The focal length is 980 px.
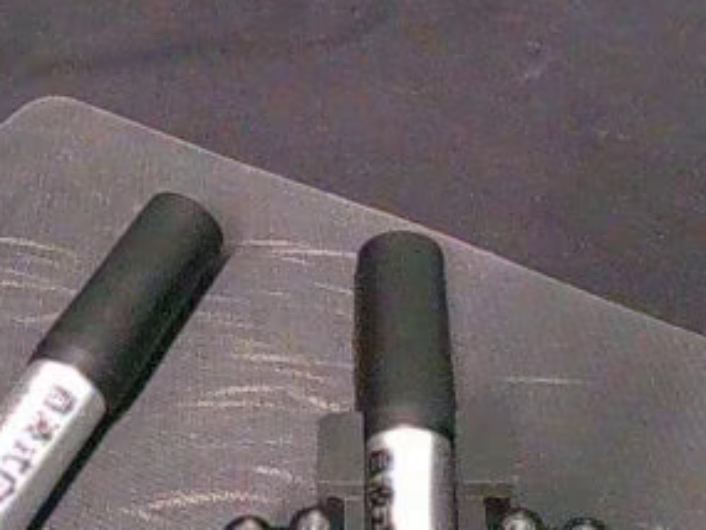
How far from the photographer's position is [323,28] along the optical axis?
28.2 cm

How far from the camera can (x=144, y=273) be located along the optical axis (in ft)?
0.652

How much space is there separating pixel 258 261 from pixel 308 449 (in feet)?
0.158

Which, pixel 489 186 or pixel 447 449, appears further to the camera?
pixel 489 186

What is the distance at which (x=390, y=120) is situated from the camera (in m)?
0.256

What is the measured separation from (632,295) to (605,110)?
64mm

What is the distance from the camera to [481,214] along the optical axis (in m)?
0.235

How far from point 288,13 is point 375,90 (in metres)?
0.044

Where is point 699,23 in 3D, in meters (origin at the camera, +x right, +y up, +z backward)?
(0.105, 0.073, -0.287)

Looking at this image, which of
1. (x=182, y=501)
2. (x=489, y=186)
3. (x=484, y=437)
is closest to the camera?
(x=484, y=437)

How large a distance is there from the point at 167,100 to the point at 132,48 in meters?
0.026

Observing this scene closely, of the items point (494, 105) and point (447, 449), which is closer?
point (447, 449)

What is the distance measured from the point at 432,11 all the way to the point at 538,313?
115mm

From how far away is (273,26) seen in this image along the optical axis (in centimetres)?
28.3

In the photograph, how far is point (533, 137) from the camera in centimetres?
25.3

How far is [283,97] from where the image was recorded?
26.2 centimetres

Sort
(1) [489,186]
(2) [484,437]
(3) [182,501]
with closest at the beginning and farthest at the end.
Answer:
(2) [484,437] < (3) [182,501] < (1) [489,186]

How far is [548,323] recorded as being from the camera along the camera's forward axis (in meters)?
0.215

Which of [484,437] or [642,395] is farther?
[642,395]

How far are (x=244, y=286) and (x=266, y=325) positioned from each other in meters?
0.012

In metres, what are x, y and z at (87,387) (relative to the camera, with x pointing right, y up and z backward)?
(-0.049, -0.022, -0.187)

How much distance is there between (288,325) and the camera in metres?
0.213

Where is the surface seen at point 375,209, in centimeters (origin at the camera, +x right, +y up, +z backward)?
(0.5, 1.4, -23.5)
